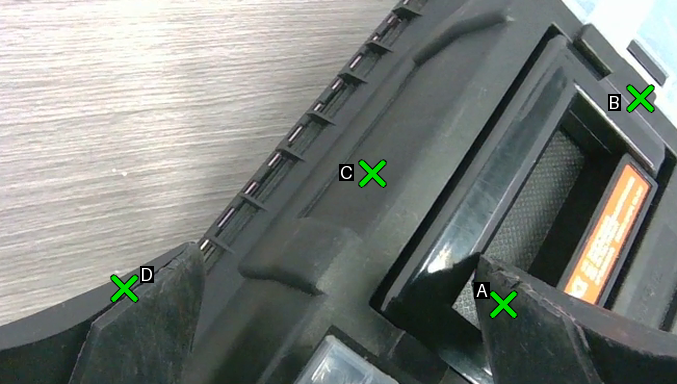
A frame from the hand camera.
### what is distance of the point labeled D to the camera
about 0.106 m

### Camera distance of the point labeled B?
about 0.175 m

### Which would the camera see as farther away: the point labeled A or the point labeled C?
the point labeled C

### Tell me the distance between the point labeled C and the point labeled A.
about 0.058 m

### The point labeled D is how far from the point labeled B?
about 0.193 m

